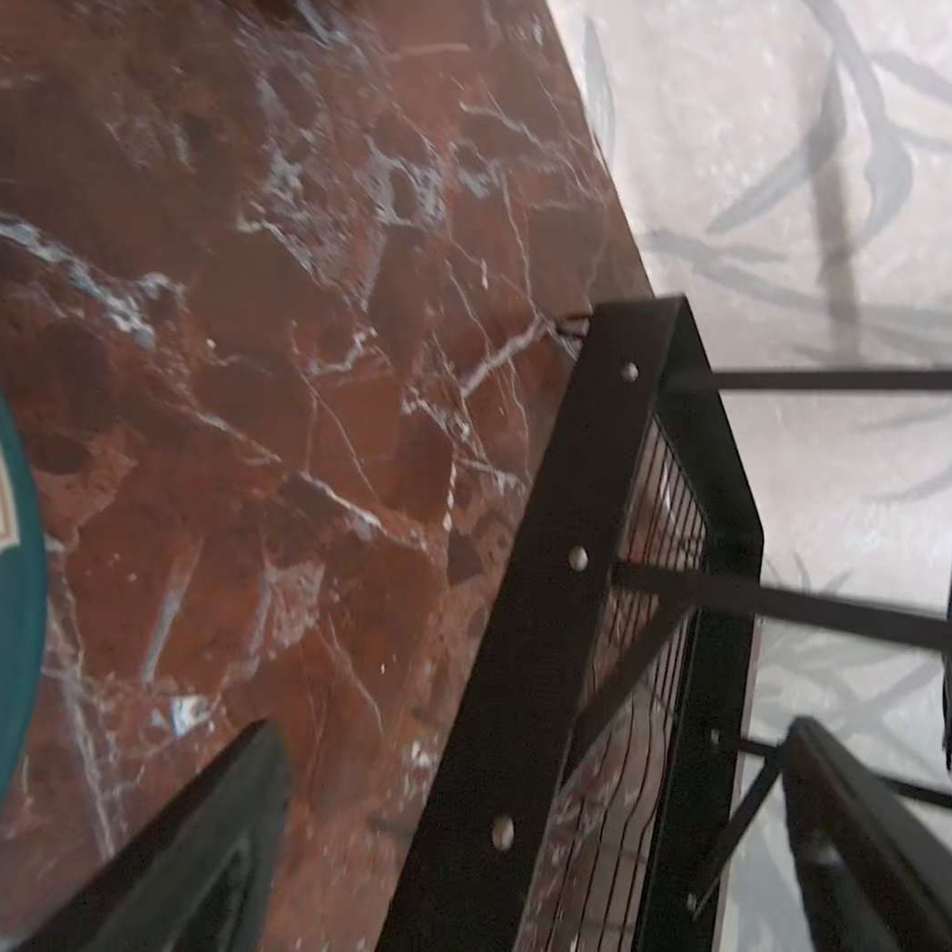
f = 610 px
Fingertips to the dish rack at pixel (x=582, y=826): how far?
=> The fingertips are 351 mm from the dish rack at pixel (x=582, y=826).
